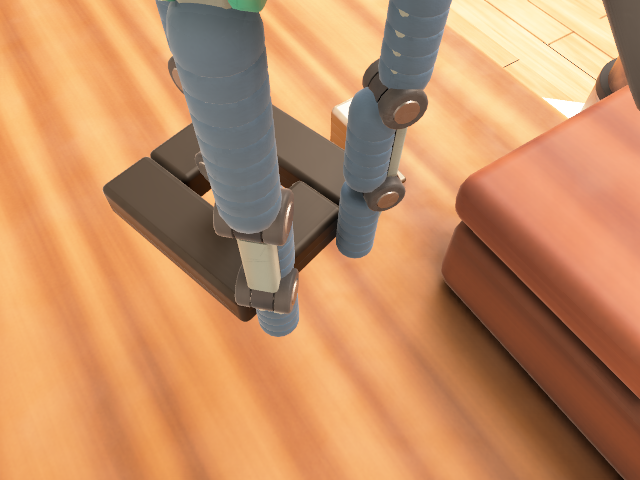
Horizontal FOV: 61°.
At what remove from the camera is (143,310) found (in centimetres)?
32.3

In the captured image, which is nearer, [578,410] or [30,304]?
[578,410]

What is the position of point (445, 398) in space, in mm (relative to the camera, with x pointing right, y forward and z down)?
(68, 296, 86)

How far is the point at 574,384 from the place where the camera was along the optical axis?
263 millimetres

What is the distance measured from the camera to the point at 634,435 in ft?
0.797

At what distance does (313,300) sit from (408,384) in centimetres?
7.3

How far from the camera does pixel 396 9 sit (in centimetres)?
14.0

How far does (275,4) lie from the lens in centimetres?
49.0

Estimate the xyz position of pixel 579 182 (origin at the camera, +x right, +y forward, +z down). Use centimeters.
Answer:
(12.5, 26.3, -2.8)

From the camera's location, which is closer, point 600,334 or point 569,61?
point 600,334

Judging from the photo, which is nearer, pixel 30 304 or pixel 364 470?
pixel 364 470

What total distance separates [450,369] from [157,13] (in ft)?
1.280

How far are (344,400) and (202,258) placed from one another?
13.1 centimetres

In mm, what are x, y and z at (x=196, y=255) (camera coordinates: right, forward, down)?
(-47, 209, 6)

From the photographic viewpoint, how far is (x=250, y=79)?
0.303 feet

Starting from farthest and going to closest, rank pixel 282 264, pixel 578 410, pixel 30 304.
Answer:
1. pixel 30 304
2. pixel 578 410
3. pixel 282 264

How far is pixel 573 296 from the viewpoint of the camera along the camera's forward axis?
9.26 inches

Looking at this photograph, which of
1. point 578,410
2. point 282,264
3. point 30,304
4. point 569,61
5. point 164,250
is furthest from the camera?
point 569,61

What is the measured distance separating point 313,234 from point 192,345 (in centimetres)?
13.4

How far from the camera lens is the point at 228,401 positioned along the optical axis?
0.294 m

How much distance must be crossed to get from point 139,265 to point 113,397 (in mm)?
83

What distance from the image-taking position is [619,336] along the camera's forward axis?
22.4 cm

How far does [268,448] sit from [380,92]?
0.649 feet
